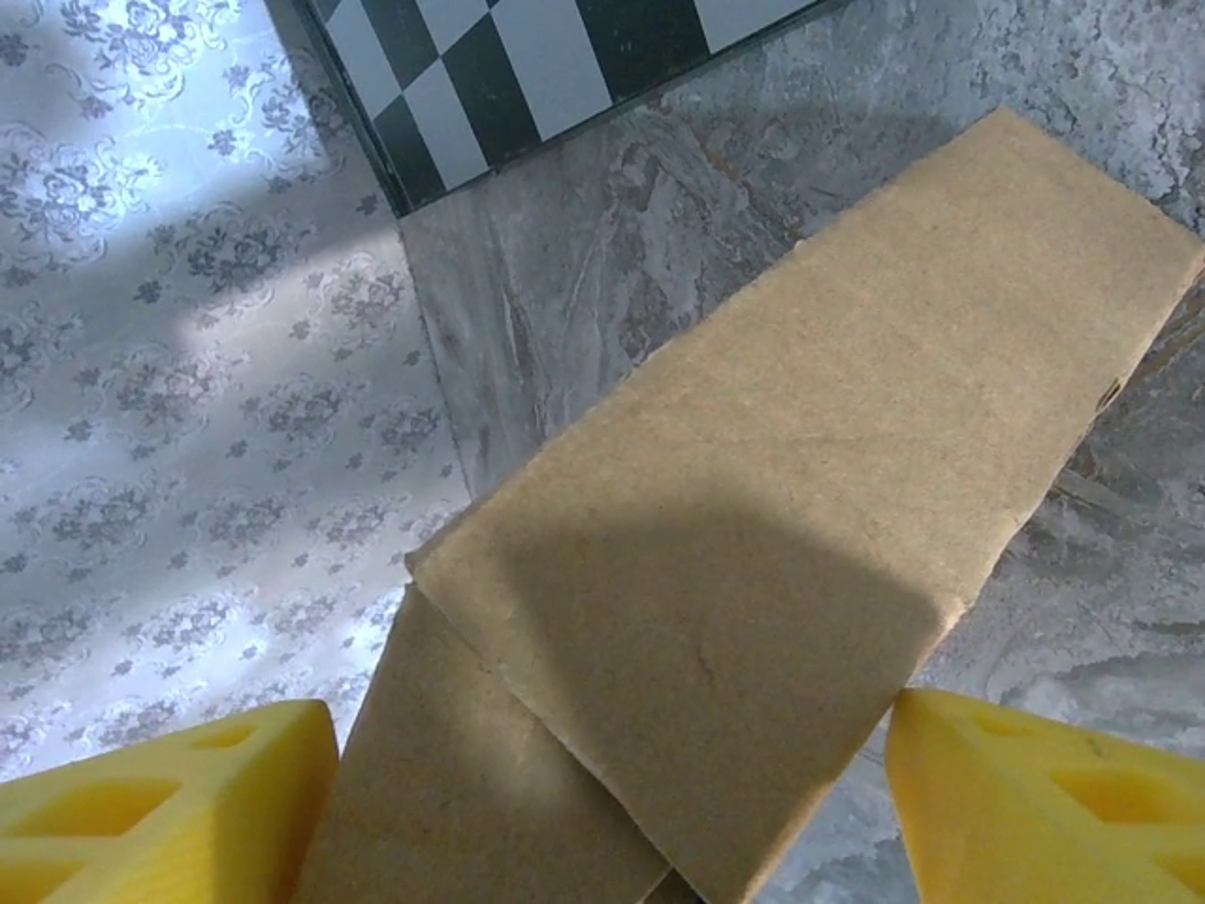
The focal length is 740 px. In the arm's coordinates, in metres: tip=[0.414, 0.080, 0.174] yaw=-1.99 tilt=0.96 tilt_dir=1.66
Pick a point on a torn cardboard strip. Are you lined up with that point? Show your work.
Torn cardboard strip: at (708, 584)
Where the gripper would land, going straight down: (1167, 266)
Offset right in the picture ≈ -0.001 m
Offset up in the picture ≈ 0.018 m (as if seen from straight overhead; perspective puts the point's pixel below the landing spot)
Picture right, in the arm's axes = (cos(yaw), sin(yaw)) = (cos(-1.99), sin(-1.99)) = (-0.407, -0.913)
Picture up, in the arm's axes = (-sin(yaw), cos(yaw)) = (0.913, -0.407)
Move = offset right × picture right + offset up × picture up = -0.001 × (-0.407, -0.913) + 0.018 × (0.913, -0.407) = (0.017, -0.006) m
New position = tip + move = (0.414, 0.080) + (0.017, -0.006) = (0.431, 0.074) m
Length of the move = √(0.017² + (-0.006)²) = 0.018 m
Lined up (within 0.02 m)? 0.018 < 0.02, so yes
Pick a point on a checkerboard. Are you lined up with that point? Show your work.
Checkerboard: at (462, 85)
Where the gripper would land, going straight down: (1167, 266)
Offset right in the picture ≈ -0.207 m
Offset up in the picture ≈ -0.012 m (as if seen from straight overhead; perspective puts the point's pixel above the landing spot)
Picture right, in the arm's axes = (cos(yaw), sin(yaw)) = (cos(-1.99), sin(-1.99)) = (-0.407, -0.913)
Picture up, in the arm's axes = (-sin(yaw), cos(yaw)) = (0.913, -0.407)
Move = offset right × picture right + offset up × picture up = -0.207 × (-0.407, -0.913) + (-0.012) × (0.913, -0.407) = (0.073, 0.194) m
New position = tip + move = (0.414, 0.080) + (0.073, 0.194) = (0.487, 0.274) m
Length of the move = √(0.073² + 0.194²) = 0.207 m
Lined up (within 0.02 m)? 0.207 ≥ 0.02, so no
